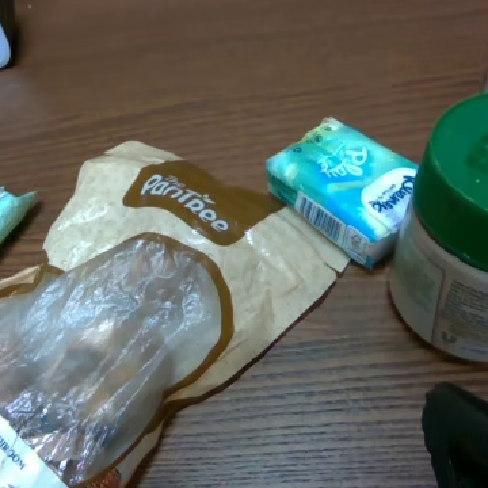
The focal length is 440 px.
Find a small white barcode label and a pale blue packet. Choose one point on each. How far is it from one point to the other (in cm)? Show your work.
Small white barcode label: at (316, 214), depth: about 21.5 cm
Pale blue packet: at (336, 175), depth: about 21.7 cm
Offset across the image: about 2.2 cm
Depth offset = 21.7 - 21.5 = 0.2 cm
Straight-line distance = sqrt(offset across the image^2 + depth offset^2) = sqrt(2.2^2 + 0.2^2) = 2.2 cm
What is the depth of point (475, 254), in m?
0.132
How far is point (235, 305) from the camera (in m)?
0.183
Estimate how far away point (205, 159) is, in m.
0.277
